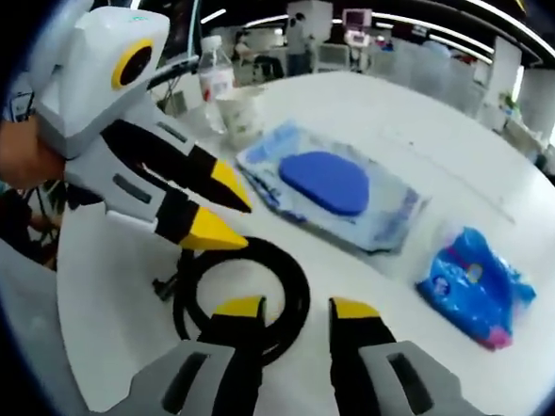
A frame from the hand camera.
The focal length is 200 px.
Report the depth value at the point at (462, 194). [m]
0.188 metres

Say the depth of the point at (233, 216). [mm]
199 millimetres

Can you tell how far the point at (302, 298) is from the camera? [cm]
13.1 centimetres

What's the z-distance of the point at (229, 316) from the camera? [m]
0.084 metres

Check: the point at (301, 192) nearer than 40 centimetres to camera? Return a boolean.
true

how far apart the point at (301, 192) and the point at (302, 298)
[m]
0.110 metres

